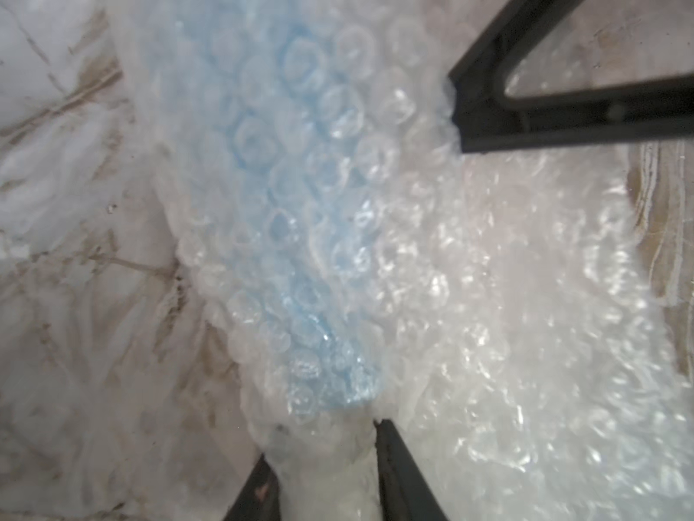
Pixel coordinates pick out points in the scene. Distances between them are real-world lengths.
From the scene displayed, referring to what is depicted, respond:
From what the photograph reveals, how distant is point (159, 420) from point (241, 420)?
1.24 inches

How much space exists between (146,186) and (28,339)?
0.069 metres

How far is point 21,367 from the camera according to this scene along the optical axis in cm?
10.6

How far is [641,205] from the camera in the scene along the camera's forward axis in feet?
0.481

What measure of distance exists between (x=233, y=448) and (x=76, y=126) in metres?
0.136

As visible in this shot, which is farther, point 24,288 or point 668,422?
point 668,422

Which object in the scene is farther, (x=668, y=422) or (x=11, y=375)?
(x=668, y=422)

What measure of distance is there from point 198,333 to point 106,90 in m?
0.099

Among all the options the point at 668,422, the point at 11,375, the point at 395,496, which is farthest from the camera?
the point at 668,422

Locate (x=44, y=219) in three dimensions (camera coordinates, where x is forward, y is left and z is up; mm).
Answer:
(110, 118, 15)

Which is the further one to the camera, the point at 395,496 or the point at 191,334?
the point at 191,334

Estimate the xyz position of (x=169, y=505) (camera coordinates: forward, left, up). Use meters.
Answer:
(0.110, 0.069, -0.089)

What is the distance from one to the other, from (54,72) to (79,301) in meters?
0.086

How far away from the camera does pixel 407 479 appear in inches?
2.66

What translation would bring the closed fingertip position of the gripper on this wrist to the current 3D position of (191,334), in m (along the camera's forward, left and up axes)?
(0.021, 0.060, 0.023)

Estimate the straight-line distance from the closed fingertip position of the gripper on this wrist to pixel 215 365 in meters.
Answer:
0.056

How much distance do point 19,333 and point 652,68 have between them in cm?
30.8

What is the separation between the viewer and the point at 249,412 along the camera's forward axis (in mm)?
114

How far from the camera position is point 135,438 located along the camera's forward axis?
0.361 ft

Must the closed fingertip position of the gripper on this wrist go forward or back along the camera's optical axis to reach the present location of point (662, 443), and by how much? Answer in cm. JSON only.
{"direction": "forward", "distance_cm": 3.1}

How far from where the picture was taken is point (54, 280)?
0.359 ft

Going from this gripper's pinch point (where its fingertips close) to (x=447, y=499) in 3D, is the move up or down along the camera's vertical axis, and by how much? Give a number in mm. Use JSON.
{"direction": "down", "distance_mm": 41}

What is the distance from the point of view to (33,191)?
110mm

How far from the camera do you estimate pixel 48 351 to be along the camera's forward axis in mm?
108

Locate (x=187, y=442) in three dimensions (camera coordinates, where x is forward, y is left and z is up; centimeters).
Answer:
(11.3, 6.3, -6.7)

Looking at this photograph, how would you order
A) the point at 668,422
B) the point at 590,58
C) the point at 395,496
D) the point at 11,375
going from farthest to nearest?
the point at 590,58 → the point at 668,422 → the point at 11,375 → the point at 395,496

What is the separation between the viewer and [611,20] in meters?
0.153
